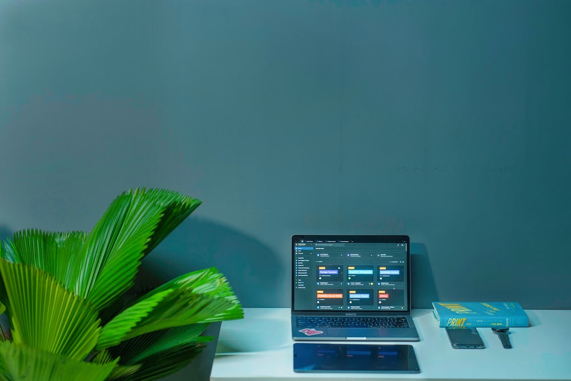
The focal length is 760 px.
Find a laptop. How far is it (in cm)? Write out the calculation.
Pixel: (352, 288)
Endpoints: (292, 279), (410, 297)
Span in the image = sqrt((410 - 292)^2 + (297 - 279)^2) = 119 px
Actual span: about 30.6 cm
Distance = focal length * actual span / span in the image = 760 * 30.6 / 119 = 195.4 cm
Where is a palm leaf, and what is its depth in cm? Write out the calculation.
Pixel: (175, 307)
Endpoints: (101, 331), (230, 289)
Span in the image = sqrt((230 - 101)^2 + (331 - 289)^2) = 136 px
Actual span: about 28.8 cm
Distance = focal length * actual span / span in the image = 760 * 28.8 / 136 = 160.9 cm
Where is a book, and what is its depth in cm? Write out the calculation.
Pixel: (479, 314)
Endpoints: (432, 312), (527, 315)
Span in the image = sqrt((527 - 432)^2 + (315 - 312)^2) = 95 px
Actual span: about 23.7 cm
Distance = focal length * actual span / span in the image = 760 * 23.7 / 95 = 189.6 cm
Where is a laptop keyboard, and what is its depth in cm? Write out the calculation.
Pixel: (352, 322)
Endpoints: (297, 322), (407, 322)
Span in the image = 407 - 297 = 110 px
Actual span: about 27.6 cm
Distance = focal length * actual span / span in the image = 760 * 27.6 / 110 = 190.7 cm
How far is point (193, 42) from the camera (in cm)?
197.7
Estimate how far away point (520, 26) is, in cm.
195.7
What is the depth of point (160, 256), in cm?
204.4
